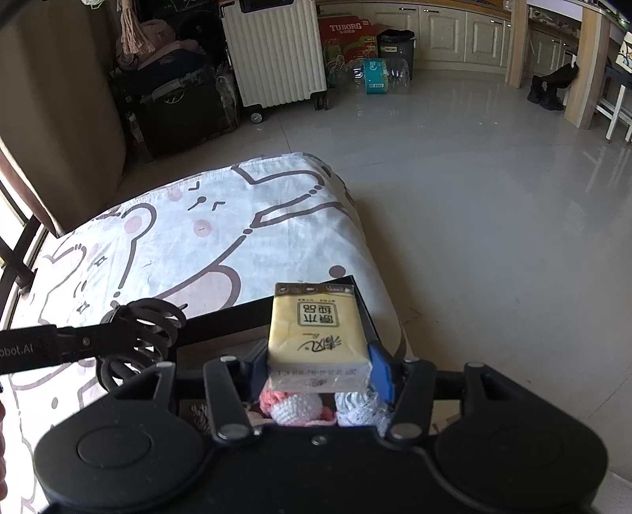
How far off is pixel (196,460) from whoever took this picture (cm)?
That's 4.4 centimetres.
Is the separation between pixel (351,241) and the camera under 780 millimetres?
yes
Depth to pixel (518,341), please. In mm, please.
Roughly 437 millimetres from the viewpoint.
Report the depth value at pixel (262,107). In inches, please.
It's about 41.2 inches away.
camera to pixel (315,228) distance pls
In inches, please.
It's 15.9 inches away.
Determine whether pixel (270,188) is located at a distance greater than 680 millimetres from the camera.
no
